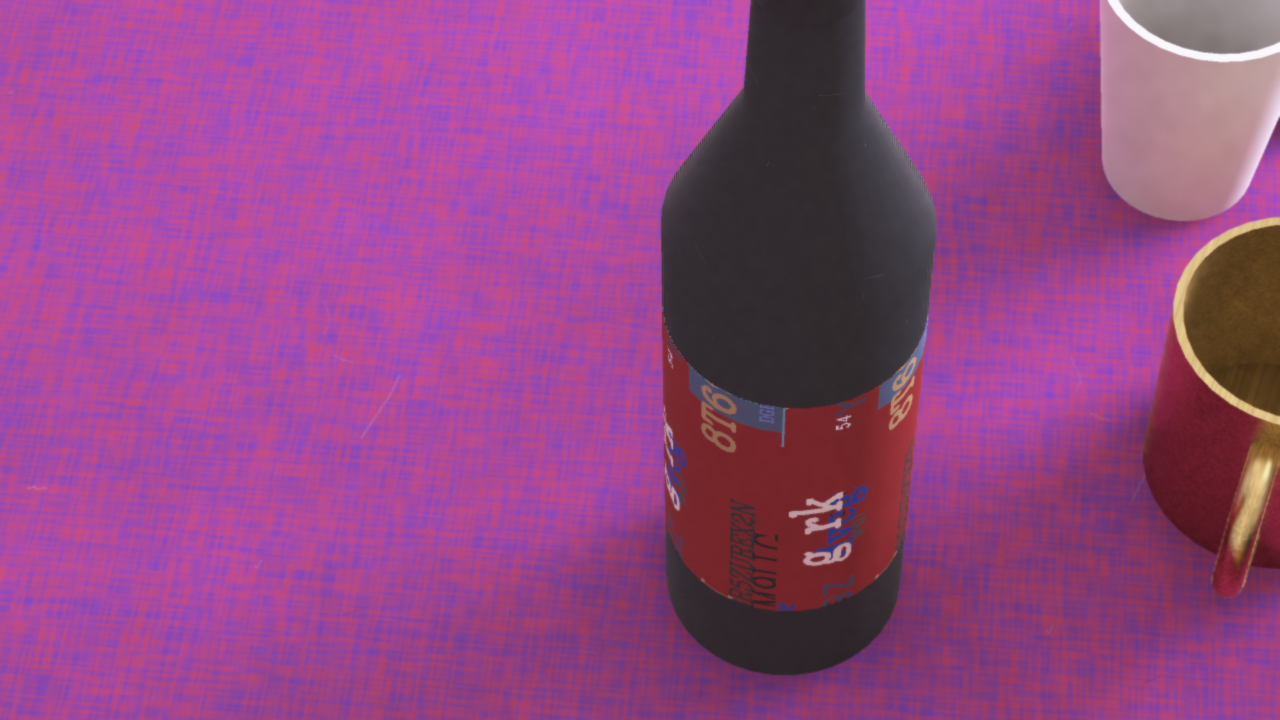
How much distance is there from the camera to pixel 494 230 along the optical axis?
1.085 meters

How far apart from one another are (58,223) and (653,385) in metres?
0.222

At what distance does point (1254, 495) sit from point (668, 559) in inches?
7.25

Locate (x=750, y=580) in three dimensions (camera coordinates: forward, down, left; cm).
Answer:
(93.6, 6.7, -3.4)

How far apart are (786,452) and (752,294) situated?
68mm

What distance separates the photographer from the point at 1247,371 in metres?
1.040

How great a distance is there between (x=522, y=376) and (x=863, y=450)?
0.195 meters

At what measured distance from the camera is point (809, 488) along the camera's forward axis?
0.891 m

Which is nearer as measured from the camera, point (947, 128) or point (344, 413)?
point (344, 413)

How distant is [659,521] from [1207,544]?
0.585 ft

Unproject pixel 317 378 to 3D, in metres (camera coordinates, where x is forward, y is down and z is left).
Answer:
(1.049, 0.006, 0.110)

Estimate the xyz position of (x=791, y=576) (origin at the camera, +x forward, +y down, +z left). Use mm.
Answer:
(930, 65, -46)

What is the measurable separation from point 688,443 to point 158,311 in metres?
0.249

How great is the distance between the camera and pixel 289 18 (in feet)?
3.751

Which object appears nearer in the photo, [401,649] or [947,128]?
[401,649]

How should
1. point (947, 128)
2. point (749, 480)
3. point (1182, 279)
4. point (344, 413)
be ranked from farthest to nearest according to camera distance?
point (947, 128) → point (344, 413) → point (1182, 279) → point (749, 480)

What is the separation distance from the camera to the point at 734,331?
83.5 centimetres

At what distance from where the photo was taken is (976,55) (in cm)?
112.8

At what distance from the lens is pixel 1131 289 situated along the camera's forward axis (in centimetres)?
106.5

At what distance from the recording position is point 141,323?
1.063 metres

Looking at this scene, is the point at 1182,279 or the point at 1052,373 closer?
the point at 1182,279

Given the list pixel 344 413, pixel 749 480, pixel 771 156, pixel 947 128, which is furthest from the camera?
pixel 947 128

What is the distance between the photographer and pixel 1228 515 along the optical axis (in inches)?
38.70
